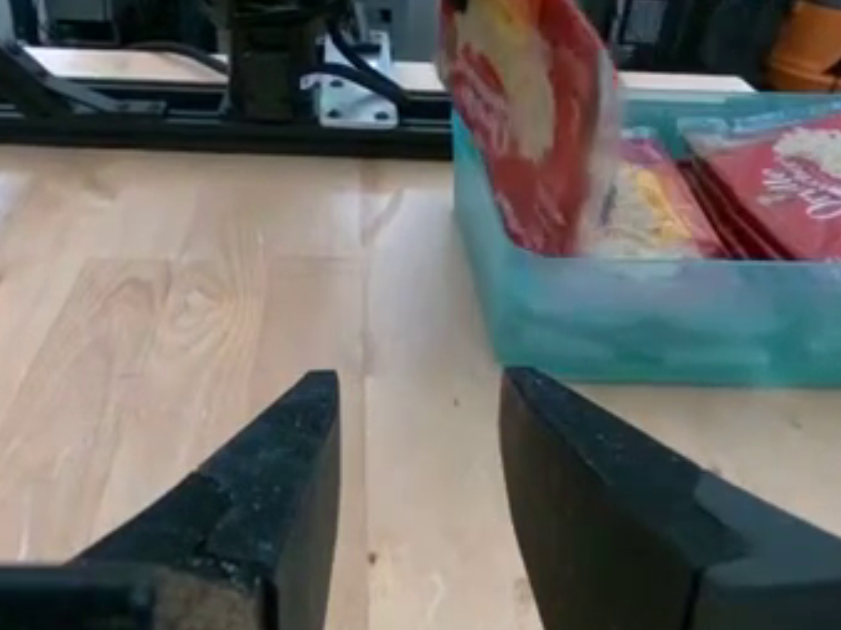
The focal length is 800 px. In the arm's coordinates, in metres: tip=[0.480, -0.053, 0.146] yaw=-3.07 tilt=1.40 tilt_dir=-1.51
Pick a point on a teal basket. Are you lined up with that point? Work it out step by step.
Teal basket: at (795, 323)
Going straight down, the gripper lands: below the picture
Error right in the picture ≈ 0.174 m
Error up in the picture ≈ 0.178 m
Picture right, in the arm's axes = (cos(yaw), sin(yaw)) = (cos(-3.07), sin(-3.07)) = (-0.997, -0.072)
Picture up, in the arm's axes = (-sin(yaw), cos(yaw)) = (0.072, -0.997)
Move = error right * picture right + error up * picture up = 0.174 * (-0.997, -0.072) + 0.178 * (0.072, -0.997) = (-0.161, -0.190) m
Target = tip + move = (0.480, -0.053) + (-0.161, -0.190) = (0.319, -0.243) m
Distance to move = sqrt((-0.161)^2 + (-0.190)^2) = 0.249 m
Lined up (within 0.02 m)? 0.249 >= 0.02, so no
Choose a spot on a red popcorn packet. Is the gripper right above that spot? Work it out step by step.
Red popcorn packet: at (524, 63)
Going straight down, the gripper lands: below the picture
Error right in the picture ≈ 0.064 m
Error up in the picture ≈ 0.231 m
Picture right, in the arm's axes = (cos(yaw), sin(yaw)) = (cos(-3.07), sin(-3.07)) = (-0.997, -0.072)
Picture up, in the arm's axes = (-sin(yaw), cos(yaw)) = (0.072, -0.997)
Move = error right * picture right + error up * picture up = 0.064 * (-0.997, -0.072) + 0.231 * (0.072, -0.997) = (-0.047, -0.235) m
Target = tip + move = (0.480, -0.053) + (-0.047, -0.235) = (0.433, -0.288) m
Distance to move = sqrt((-0.047)^2 + (-0.235)^2) = 0.240 m
Lined up (within 0.02 m)? 0.240 >= 0.02, so no
